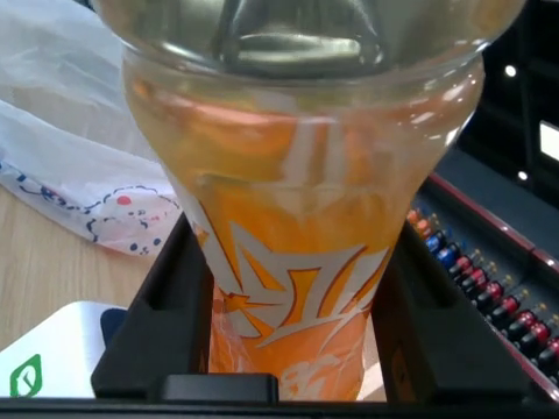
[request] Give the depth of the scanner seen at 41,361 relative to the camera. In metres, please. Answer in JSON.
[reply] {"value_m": 0.161}
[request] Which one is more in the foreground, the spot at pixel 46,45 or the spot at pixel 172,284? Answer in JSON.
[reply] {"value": "spot at pixel 172,284"}
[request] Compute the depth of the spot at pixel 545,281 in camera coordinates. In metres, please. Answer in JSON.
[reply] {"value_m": 2.158}
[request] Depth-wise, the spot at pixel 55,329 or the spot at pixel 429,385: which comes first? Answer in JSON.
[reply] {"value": "spot at pixel 429,385"}
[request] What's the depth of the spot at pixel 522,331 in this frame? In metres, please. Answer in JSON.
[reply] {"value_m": 2.005}
